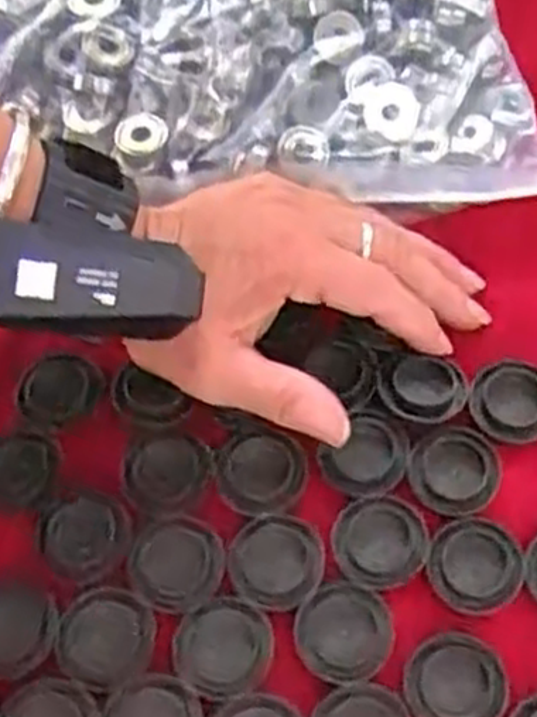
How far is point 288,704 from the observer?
32.2 centimetres

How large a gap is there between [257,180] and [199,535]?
141 mm

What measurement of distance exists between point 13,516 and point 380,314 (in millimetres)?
150

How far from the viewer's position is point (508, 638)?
324 mm

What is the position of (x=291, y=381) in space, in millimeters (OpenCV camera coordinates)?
(9, 8, 347)

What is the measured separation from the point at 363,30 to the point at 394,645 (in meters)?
0.25

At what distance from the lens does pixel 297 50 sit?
1.334ft

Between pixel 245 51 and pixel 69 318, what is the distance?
0.15 m

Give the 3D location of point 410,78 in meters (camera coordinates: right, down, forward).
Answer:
(0.059, -0.115, 0.403)

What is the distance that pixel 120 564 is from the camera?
0.35 m

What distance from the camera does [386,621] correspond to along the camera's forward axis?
332mm

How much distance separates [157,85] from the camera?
0.41 metres

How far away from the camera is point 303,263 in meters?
0.34

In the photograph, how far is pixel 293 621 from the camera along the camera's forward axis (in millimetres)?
335

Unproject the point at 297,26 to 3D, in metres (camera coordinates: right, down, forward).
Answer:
(0.012, -0.138, 0.410)

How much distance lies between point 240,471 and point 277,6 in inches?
7.68

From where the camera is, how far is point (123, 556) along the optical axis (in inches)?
13.68
